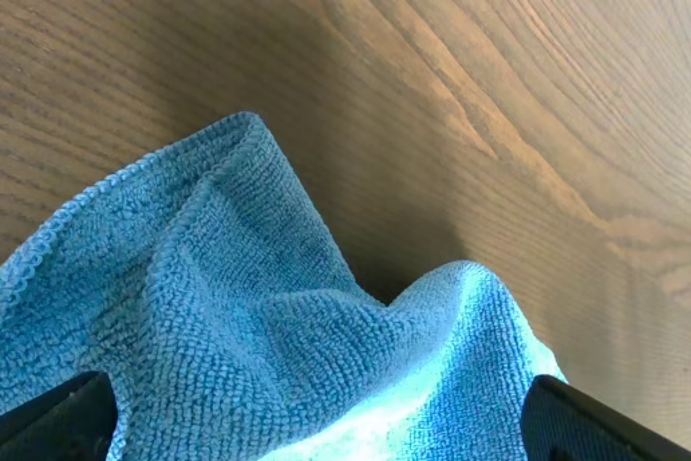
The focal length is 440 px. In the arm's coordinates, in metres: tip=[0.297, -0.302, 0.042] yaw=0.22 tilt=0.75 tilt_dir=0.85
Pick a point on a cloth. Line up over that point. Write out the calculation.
Cloth: at (178, 287)
Where the gripper would land: (261, 369)
Error right in the image ≈ -0.016 m
Error up in the image ≈ 0.021 m
Image right, in the arm's axes = (cos(yaw), sin(yaw)) = (cos(0.22), sin(0.22)) = (0.976, 0.218)
Image up, in the arm's axes = (-sin(yaw), cos(yaw)) = (-0.218, 0.976)
Move = error right × image right + error up × image up = -0.016 × (0.976, 0.218) + 0.021 × (-0.218, 0.976) = (-0.020, 0.017) m
Target = tip + move = (0.297, -0.302) + (-0.020, 0.017) = (0.277, -0.285) m
Distance to move = √((-0.020)² + 0.017²) = 0.026 m
Lined up already (within 0.02 m)? 0.026 ≥ 0.02, so no
